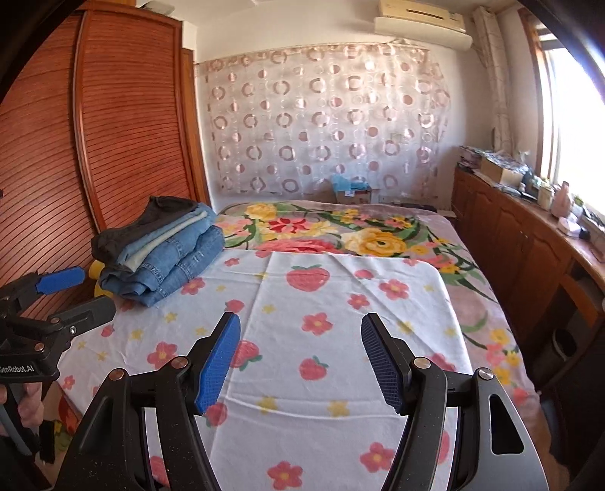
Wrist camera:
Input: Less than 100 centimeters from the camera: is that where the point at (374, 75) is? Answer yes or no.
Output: No.
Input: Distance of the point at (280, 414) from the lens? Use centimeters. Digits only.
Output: 24.4
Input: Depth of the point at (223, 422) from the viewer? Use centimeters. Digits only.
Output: 23.7
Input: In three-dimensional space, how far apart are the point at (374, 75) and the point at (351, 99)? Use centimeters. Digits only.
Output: 33.1
